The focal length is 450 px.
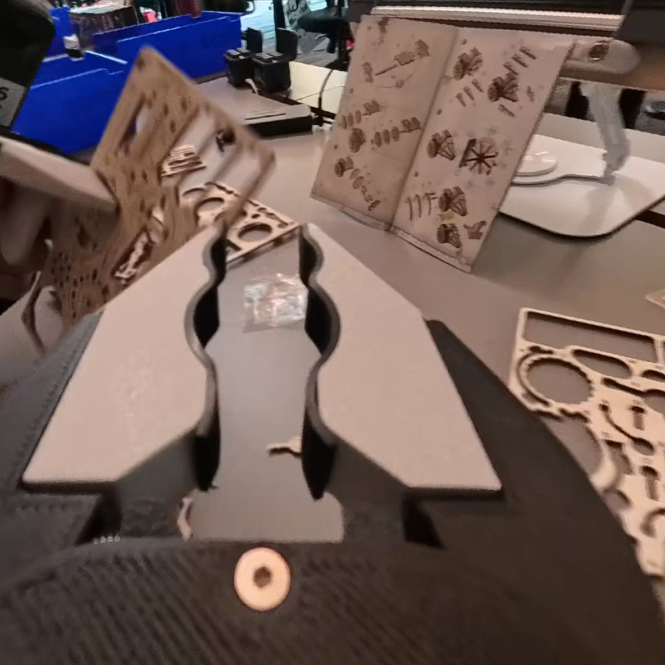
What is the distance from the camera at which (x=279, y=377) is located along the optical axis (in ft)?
0.95

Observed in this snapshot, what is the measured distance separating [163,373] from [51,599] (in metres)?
0.04

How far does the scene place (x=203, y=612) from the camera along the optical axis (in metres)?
0.05

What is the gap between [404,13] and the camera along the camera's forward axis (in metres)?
0.37

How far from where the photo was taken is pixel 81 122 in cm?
58.2

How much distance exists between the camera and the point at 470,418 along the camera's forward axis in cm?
8.0

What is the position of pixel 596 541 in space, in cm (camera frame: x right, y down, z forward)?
(3.2, 2.5, 6.8)

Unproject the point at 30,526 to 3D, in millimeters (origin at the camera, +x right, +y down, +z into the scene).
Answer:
(-39, 24, 57)

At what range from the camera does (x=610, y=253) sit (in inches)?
14.38

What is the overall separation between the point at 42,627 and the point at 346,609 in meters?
0.03

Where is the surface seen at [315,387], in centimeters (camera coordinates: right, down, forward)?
(-0.4, 0.9, 8.2)

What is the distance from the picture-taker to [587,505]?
71 mm

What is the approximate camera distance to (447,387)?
8.4 centimetres

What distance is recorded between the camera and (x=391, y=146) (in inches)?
14.89
